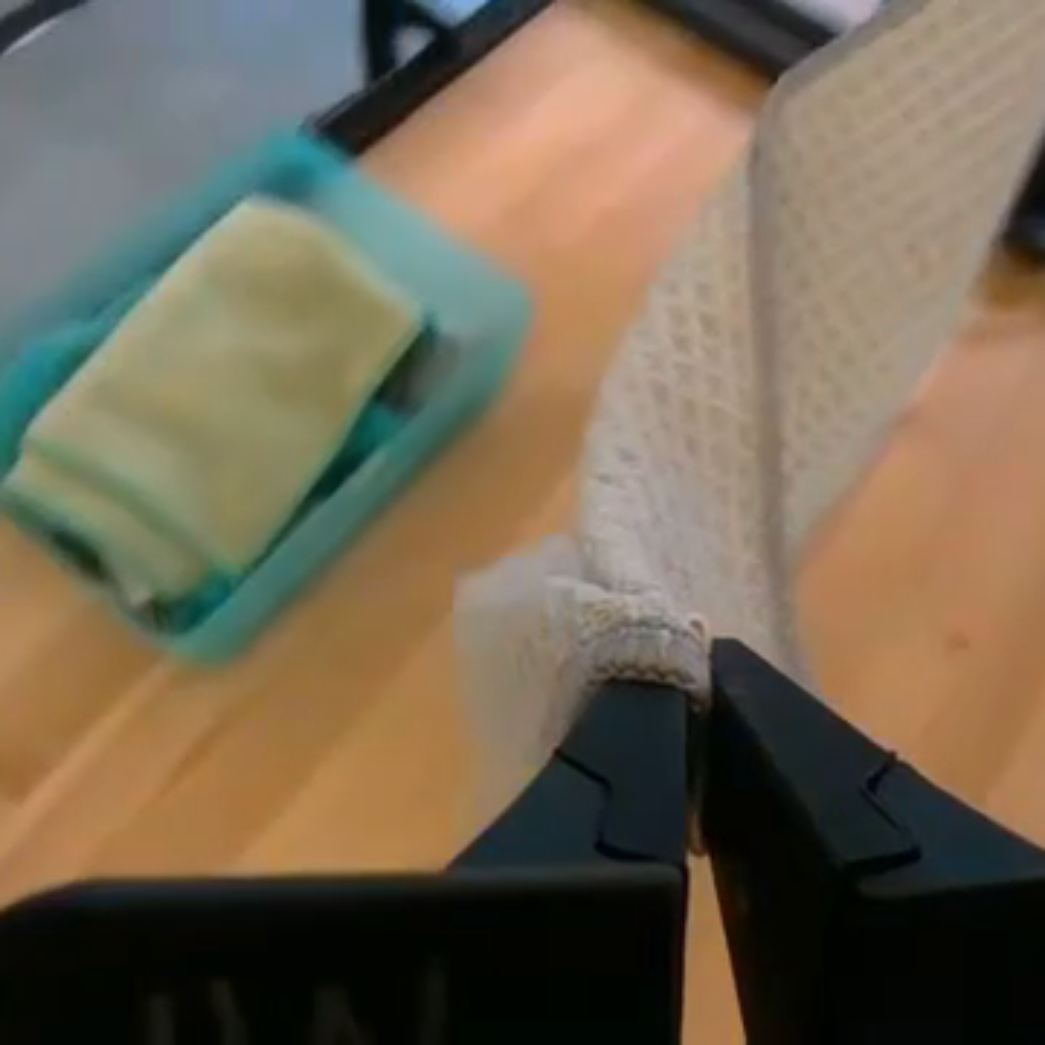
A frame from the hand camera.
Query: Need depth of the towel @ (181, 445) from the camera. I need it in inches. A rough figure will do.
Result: I'd estimate 16 in.
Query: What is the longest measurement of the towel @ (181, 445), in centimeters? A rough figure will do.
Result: Roughly 19 cm.
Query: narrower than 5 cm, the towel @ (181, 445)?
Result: Nope.
